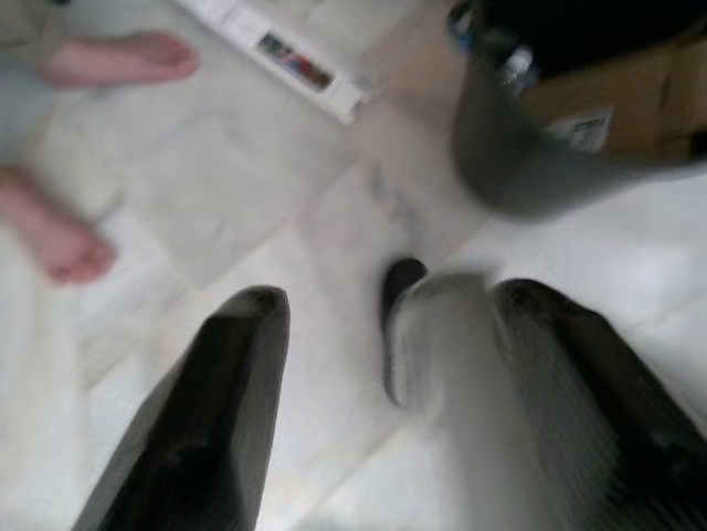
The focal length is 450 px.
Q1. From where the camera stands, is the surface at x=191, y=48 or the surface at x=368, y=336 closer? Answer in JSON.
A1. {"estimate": "surface at x=368, y=336"}

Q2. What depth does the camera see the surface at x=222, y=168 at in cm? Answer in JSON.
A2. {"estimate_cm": 68.2}

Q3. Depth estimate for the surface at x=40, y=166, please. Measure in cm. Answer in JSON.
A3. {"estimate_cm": 72.3}

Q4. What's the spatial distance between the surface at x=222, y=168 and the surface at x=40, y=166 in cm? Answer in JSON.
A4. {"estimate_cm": 30.8}

